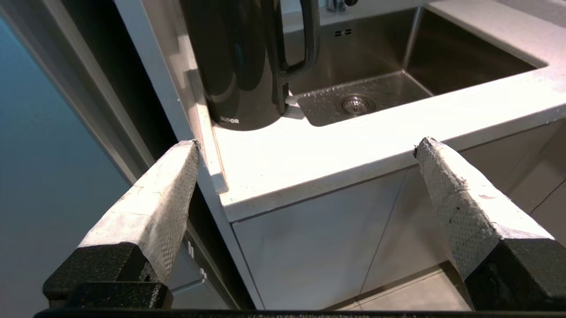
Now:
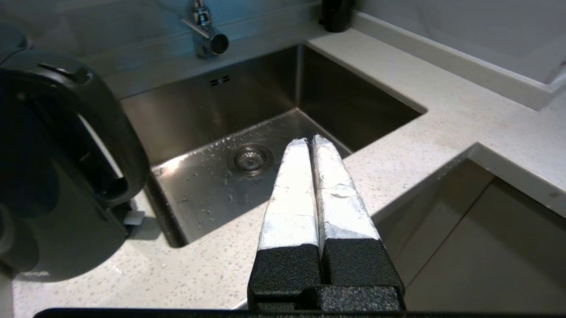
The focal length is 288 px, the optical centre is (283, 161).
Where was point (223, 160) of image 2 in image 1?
[332, 103]
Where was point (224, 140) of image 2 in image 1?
[334, 88]
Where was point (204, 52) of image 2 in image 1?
[334, 6]
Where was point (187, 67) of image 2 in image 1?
[319, 18]
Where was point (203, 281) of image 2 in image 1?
[335, 146]
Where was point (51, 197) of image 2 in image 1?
[262, 61]
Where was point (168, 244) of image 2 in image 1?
[310, 123]
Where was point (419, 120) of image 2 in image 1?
[536, 71]
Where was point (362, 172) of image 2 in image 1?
[469, 102]
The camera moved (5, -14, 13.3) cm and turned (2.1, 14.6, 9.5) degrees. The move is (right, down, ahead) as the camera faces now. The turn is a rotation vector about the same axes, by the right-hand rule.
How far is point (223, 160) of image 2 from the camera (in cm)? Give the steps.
Match in image 1: (332, 103)
Lens distortion: small
With the camera's turn undone = (332, 103) rotated by (-2.1, -14.6, -9.5) degrees = (249, 113)
Parallax in y = 113 - 160 = -47 px
Pixels from centre = 113 - 161 = -48 px
Depth = (focal length × move down - pixels from centre × move ahead) / parallax = (288 × (-14) - (-48) × 13.3) / (-47) = (-4032 - (-638.4)) / (-47) = -3393.6 / (-47) = 72.2 cm
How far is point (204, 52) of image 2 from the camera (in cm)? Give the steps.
Match in image 1: (334, 6)
Lens distortion: small
With the camera's turn undone = (334, 6) rotated by (-2.1, -14.6, -9.5) degrees = (235, 19)
Parallax in y = 19 - 52 = -33 px
Pixels from centre = 19 - 161 = -142 px
Depth = (focal length × move down - pixels from centre × move ahead) / parallax = (288 × (-14) - (-142) × 13.3) / (-33) = (-4032 - (-1888.6)) / (-33) = -2143.4 / (-33) = 65.0 cm
